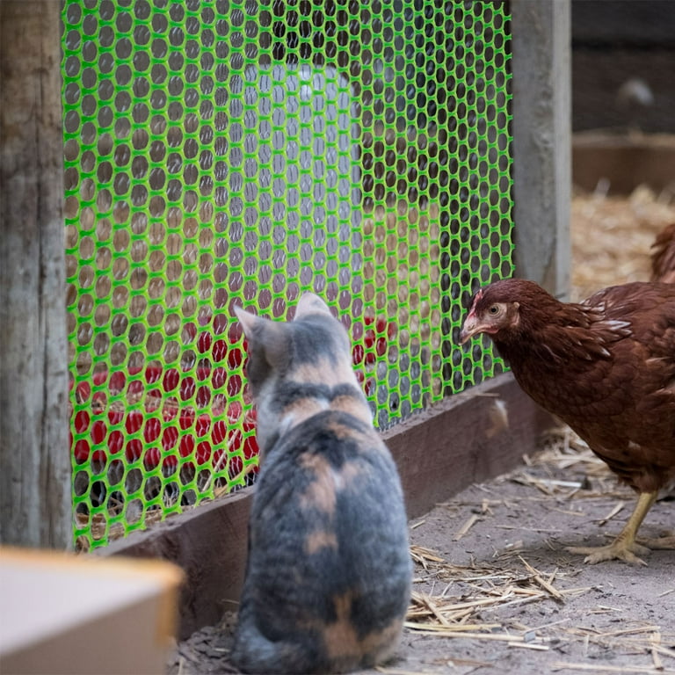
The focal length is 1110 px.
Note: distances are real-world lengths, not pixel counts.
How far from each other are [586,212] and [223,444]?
18.1 ft

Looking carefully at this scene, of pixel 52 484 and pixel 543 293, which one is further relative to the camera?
pixel 543 293

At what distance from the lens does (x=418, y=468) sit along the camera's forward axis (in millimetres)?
3789

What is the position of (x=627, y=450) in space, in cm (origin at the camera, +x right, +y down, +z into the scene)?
(91, 36, 349)

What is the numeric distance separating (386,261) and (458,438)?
77 centimetres

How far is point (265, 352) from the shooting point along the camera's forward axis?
2.61 meters

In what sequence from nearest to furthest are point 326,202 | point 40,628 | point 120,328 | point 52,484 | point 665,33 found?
point 40,628 < point 52,484 < point 120,328 < point 326,202 < point 665,33

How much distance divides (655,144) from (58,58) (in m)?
7.01

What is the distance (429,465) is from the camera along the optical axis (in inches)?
152

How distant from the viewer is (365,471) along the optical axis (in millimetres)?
2432

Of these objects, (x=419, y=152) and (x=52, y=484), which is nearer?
(x=52, y=484)

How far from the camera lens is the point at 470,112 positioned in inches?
164

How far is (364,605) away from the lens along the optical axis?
239 cm

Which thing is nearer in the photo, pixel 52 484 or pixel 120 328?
pixel 52 484

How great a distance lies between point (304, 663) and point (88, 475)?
73 cm

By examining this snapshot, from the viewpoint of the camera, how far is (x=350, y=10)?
3.44m

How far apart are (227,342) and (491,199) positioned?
1.73 metres

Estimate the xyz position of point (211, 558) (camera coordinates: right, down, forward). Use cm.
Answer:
(-32, 57, 284)

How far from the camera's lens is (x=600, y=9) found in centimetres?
903

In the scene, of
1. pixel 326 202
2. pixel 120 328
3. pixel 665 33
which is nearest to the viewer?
pixel 120 328

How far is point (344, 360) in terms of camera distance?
268 centimetres

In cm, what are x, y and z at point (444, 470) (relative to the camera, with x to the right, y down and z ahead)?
(38, 48, 397)

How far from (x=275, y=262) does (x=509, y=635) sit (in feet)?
3.94
